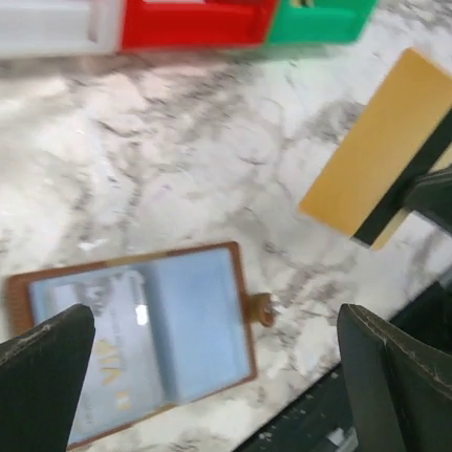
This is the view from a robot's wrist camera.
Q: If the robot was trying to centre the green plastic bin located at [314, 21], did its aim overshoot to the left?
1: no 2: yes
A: 2
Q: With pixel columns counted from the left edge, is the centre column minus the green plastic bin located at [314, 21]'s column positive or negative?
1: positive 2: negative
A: 2
